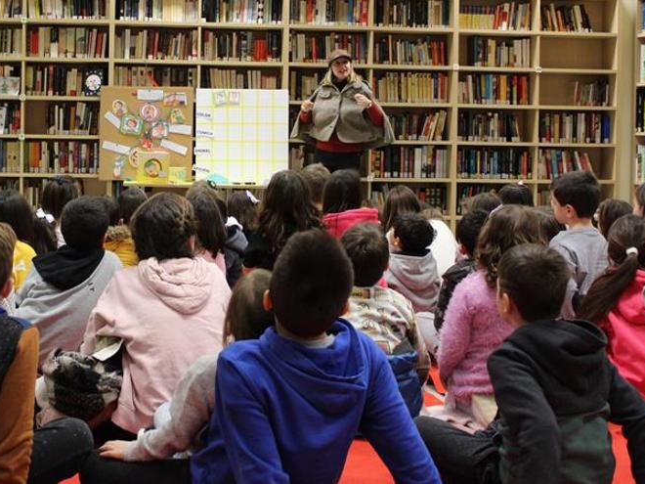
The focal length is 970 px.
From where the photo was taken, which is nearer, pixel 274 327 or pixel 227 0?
pixel 274 327

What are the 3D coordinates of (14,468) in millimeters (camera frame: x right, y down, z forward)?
(-673, 495, 2107)

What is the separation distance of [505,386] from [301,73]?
672 cm

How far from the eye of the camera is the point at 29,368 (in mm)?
2098

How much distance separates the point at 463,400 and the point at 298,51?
5.97 metres

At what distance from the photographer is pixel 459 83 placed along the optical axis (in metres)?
8.71

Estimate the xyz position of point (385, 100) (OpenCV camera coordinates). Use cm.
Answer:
(55, -125, 859)

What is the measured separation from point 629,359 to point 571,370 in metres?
1.35

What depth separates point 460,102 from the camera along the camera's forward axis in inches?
342

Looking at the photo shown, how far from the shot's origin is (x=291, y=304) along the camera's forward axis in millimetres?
1852

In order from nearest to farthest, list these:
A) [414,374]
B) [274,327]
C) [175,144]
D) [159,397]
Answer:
1. [274,327]
2. [159,397]
3. [414,374]
4. [175,144]

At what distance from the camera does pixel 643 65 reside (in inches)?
339

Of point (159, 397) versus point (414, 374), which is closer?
point (159, 397)

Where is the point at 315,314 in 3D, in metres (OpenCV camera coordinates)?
(-0.01, 0.14, 1.86)

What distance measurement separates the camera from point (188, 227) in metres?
2.84

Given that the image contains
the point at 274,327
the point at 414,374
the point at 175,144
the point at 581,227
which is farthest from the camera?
the point at 175,144

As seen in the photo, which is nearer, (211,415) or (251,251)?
(211,415)

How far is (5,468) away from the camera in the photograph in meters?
2.10

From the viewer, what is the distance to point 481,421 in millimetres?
2830

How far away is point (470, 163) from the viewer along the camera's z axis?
8.78 metres

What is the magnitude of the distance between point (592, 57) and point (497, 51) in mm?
1009

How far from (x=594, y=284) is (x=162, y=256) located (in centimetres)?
157

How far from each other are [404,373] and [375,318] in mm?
204
